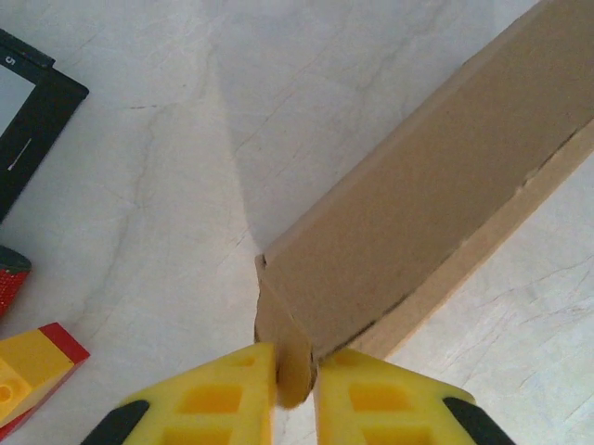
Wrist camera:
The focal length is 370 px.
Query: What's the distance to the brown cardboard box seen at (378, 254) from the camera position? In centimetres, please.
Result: 8.4
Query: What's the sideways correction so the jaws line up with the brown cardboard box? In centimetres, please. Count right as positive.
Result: +1.9
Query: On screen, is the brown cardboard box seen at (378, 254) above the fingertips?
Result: yes
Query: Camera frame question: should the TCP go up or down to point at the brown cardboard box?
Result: up
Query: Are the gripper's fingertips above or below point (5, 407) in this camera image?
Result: above
